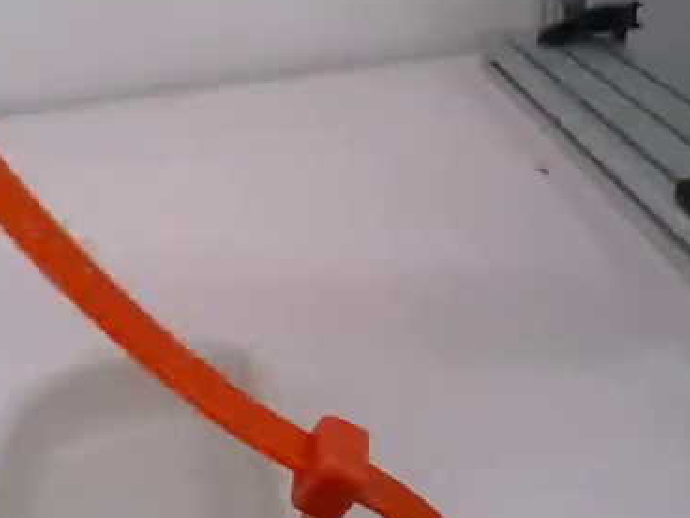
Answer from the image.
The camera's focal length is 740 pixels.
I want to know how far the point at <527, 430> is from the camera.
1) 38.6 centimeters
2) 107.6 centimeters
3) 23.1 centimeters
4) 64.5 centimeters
1) 38.6 centimeters
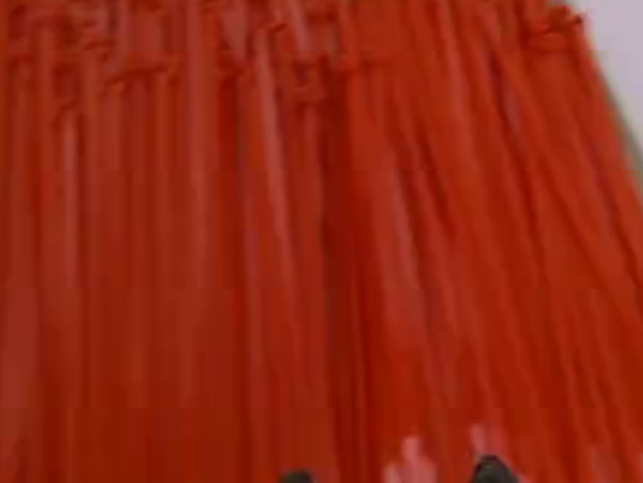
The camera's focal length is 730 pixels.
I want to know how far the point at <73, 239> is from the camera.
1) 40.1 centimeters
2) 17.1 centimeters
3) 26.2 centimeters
3) 26.2 centimeters
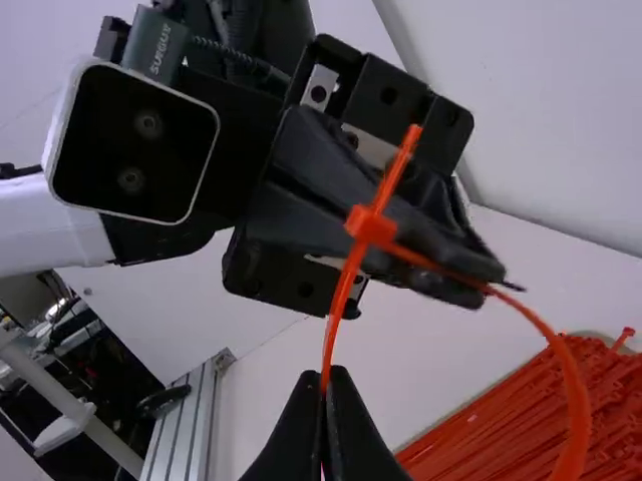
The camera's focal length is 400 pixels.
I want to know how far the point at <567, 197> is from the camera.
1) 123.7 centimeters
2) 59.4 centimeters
2) 59.4 centimeters
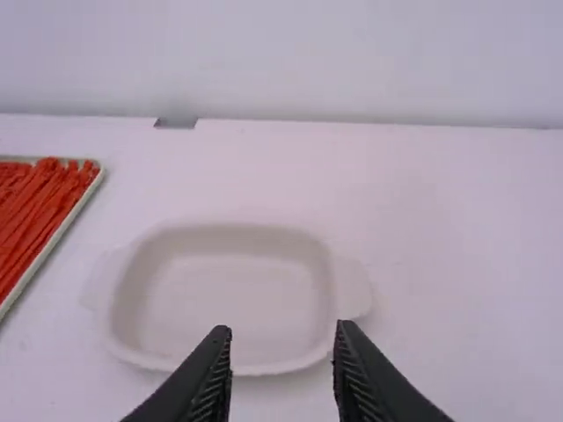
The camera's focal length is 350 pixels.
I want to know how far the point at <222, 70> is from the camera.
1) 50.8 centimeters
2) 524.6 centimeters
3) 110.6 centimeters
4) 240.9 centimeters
1) 50.8 centimeters
